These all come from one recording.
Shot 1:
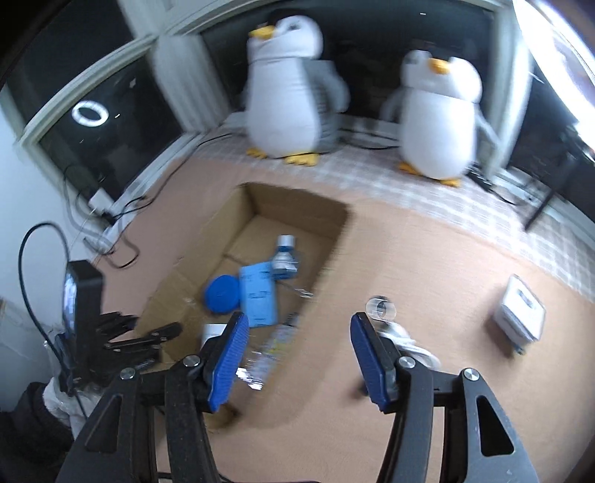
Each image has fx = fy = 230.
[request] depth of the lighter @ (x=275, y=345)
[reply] Looks like 22.0 cm.
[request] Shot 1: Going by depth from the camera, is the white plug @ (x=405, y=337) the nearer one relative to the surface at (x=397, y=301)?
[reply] Yes
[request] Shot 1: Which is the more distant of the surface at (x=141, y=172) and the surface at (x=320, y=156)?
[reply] The surface at (x=141, y=172).
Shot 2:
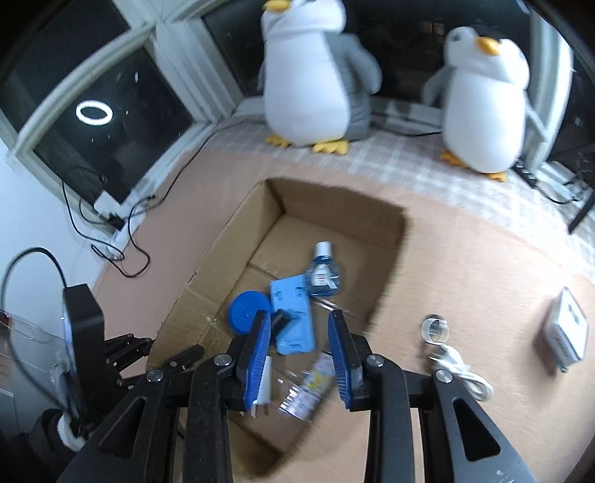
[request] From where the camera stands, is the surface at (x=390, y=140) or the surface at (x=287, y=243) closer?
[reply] That would be the surface at (x=287, y=243).
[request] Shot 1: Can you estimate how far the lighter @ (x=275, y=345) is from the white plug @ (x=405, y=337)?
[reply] Around 13.2 cm.
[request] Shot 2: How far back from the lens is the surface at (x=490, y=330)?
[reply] The surface at (x=490, y=330) sits about 16.0 cm away.
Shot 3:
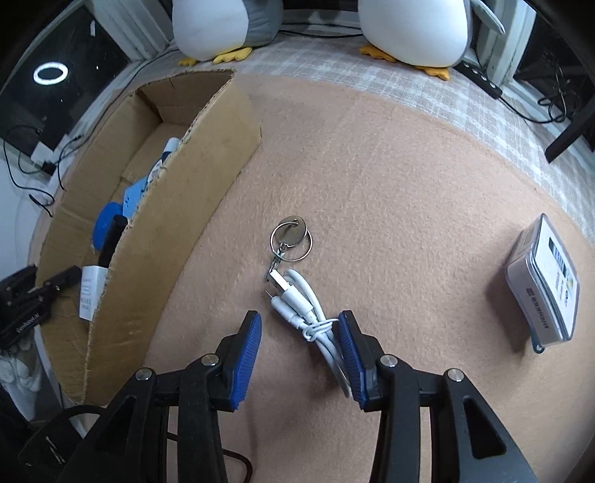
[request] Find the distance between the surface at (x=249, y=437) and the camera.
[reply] It's 11.7 cm away.
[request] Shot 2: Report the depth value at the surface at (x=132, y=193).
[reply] I'd estimate 40.1 cm.
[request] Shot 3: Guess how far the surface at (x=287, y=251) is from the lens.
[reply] It's roughly 14.0 cm from the lens.
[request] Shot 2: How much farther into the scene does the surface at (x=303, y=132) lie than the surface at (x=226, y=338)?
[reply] It's 7.9 cm farther away.
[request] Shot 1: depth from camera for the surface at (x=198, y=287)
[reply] The surface at (x=198, y=287) sits about 28.8 cm away.
